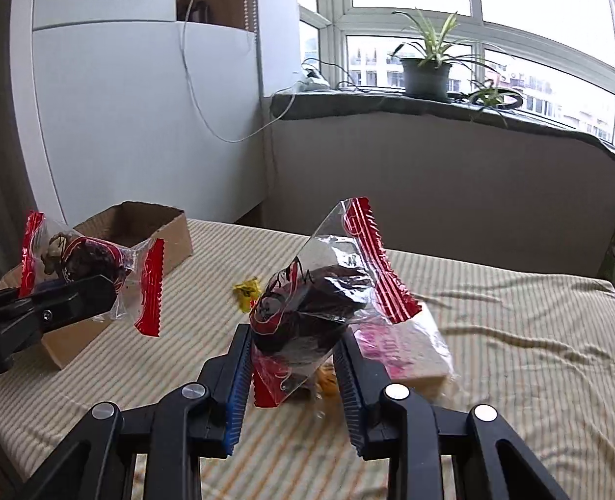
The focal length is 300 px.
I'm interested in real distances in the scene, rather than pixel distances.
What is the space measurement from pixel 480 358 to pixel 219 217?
65.0 cm

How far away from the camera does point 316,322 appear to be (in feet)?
0.32

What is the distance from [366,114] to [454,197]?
0.30 meters

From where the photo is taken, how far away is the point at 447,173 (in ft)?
2.24

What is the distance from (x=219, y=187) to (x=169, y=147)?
0.20 m

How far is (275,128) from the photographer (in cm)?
80.6

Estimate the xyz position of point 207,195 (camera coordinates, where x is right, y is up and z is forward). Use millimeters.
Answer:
(-231, 129, 670)

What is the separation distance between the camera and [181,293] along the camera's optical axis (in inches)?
12.88

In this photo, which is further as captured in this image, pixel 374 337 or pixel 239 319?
pixel 239 319

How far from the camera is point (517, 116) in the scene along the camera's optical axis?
554mm

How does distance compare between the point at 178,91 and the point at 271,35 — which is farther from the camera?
the point at 271,35

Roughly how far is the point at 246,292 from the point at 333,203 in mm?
575

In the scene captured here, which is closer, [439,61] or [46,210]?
[46,210]

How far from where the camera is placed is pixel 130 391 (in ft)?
0.67

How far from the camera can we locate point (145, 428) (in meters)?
0.06

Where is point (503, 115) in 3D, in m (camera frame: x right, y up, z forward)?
(0.472, 0.321, 0.560)

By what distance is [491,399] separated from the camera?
0.20 meters

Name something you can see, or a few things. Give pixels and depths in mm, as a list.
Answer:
- striped bed cover (510, 340): 247 mm
- like dark snack packet (314, 300): 96 mm
- pink-white packet (407, 345): 219 mm
